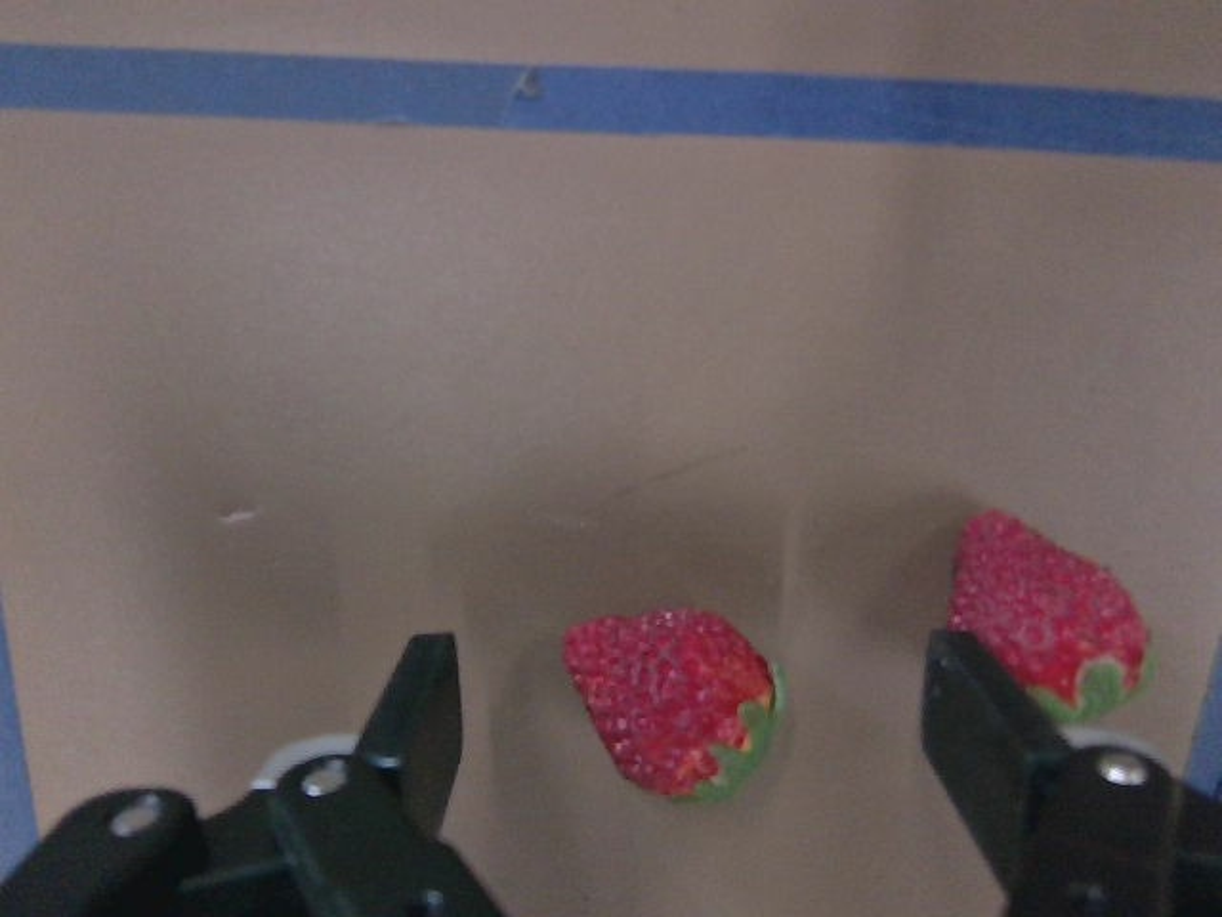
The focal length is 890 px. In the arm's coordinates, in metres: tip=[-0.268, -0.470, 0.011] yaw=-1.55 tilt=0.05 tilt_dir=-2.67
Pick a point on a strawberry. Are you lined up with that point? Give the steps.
Strawberry: at (684, 702)
Spot straight below the gripper: (690, 672)
Error right in the picture ≈ -0.002 m
Error up in the picture ≈ 0.004 m
Picture right, in the arm's axes = (cos(yaw), sin(yaw)) = (cos(-1.55), sin(-1.55)) = (0.021, -1.000)
Picture up, in the arm's axes = (-sin(yaw), cos(yaw)) = (1.000, 0.021)
Move = error right × picture right + error up × picture up = -0.002 × (0.021, -1.000) + 0.004 × (1.000, 0.021) = (0.004, 0.002) m
Target = tip + move = (-0.268, -0.470) + (0.004, 0.002) = (-0.264, -0.468) m
Length of the move = √(0.004² + 0.002²) = 0.004 m
Lined up (within 0.02 m)? 0.004 < 0.02, so yes
